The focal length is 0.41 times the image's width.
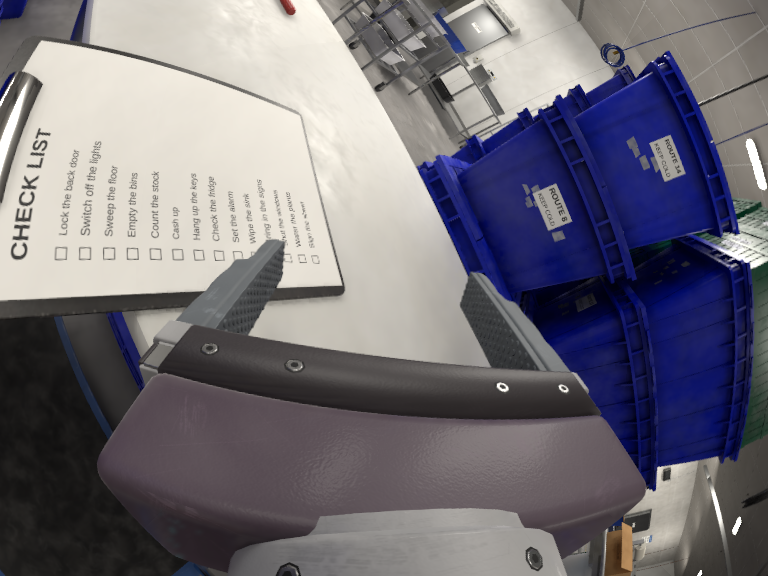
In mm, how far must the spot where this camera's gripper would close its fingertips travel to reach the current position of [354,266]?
139

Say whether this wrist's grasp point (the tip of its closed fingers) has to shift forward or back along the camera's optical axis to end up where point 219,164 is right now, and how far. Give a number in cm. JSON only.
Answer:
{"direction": "forward", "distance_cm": 2.9}

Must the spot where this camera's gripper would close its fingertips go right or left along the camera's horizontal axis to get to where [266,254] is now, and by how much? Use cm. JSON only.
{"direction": "left", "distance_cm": 5.4}

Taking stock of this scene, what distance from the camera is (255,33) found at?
1.007 ft

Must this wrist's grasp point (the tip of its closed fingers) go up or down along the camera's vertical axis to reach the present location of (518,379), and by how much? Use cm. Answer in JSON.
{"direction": "down", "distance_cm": 3.2}

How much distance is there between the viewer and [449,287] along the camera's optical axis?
0.504 m

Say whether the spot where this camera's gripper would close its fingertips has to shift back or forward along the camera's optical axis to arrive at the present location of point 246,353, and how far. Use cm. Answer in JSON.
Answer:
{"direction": "back", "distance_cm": 11.9}

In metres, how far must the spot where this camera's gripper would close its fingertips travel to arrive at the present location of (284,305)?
0.089

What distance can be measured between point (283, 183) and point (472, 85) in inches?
270.06

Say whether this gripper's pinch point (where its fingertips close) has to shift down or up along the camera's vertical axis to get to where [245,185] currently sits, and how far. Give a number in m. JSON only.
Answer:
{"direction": "up", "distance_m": 0.076}

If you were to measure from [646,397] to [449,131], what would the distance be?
5.367 metres

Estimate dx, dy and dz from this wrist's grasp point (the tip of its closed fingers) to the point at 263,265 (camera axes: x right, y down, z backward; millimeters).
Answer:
(-51, -2, 47)

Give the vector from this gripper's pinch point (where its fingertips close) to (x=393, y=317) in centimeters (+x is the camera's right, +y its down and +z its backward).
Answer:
(1.5, 4.1, -16.2)

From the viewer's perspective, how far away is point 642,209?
1.706ft

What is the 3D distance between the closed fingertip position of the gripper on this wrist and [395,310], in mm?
174

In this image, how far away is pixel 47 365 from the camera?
355 mm

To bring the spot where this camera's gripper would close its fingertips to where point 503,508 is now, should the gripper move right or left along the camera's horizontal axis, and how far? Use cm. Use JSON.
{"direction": "right", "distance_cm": 2.4}

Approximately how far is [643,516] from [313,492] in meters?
12.527

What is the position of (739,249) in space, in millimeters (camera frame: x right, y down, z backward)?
(965, -105, -455)

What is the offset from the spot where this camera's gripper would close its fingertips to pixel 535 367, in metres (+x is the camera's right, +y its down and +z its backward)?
(0.060, 0.037, 0.081)
